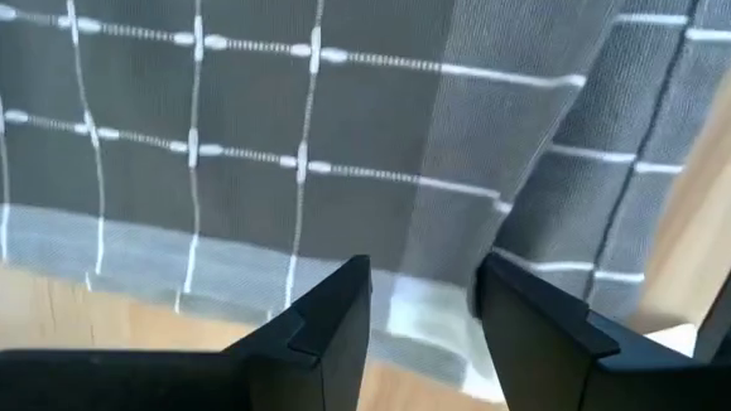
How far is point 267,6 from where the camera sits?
105mm

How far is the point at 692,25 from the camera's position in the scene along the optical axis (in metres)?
0.090

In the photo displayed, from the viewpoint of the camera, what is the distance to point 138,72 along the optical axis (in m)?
0.117

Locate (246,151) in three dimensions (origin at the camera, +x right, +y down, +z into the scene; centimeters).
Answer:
(-3.5, -1.6, 12.0)

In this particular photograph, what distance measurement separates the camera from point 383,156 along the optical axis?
0.371 ft

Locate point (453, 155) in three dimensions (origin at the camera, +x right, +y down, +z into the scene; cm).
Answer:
(2.4, -1.3, 10.9)

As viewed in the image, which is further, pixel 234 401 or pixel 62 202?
pixel 62 202

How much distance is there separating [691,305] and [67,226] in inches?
8.03

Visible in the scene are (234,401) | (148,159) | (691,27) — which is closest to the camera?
(234,401)

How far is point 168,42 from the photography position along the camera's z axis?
0.113 m

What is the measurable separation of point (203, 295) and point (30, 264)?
69 millimetres

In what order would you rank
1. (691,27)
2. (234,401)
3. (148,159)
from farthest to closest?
(148,159) → (691,27) → (234,401)

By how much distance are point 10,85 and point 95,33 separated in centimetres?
3.6

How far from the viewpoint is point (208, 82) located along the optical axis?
0.115 meters

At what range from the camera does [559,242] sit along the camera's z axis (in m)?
0.111

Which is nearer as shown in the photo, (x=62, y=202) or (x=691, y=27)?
(x=691, y=27)

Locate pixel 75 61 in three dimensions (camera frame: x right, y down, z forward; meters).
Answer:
(-0.084, -0.042, 0.119)

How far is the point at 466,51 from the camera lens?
100 mm

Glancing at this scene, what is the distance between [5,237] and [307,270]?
0.367 ft

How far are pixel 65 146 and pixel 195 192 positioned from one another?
0.148 feet

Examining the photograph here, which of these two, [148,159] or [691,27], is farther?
[148,159]

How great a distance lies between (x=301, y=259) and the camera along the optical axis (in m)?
0.130

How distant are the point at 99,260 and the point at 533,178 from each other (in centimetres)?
14.5
